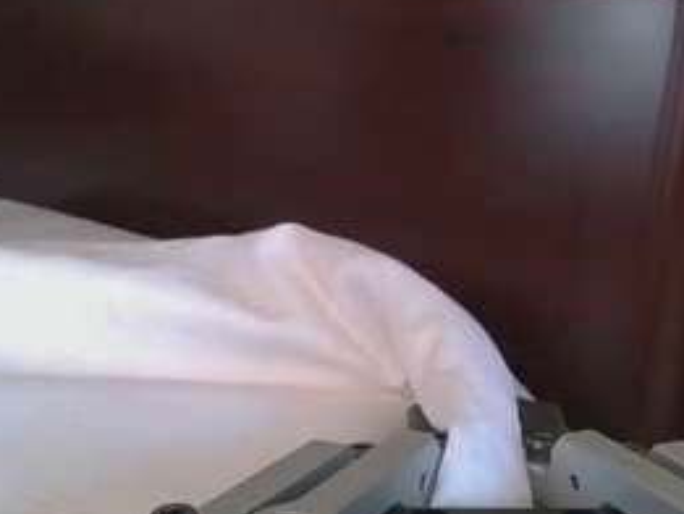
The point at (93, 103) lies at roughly 1.181 m from the camera.
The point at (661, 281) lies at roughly 0.807 m from the camera.
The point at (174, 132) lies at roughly 1.117 m from the camera.
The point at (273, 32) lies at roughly 1.028 m from the camera.
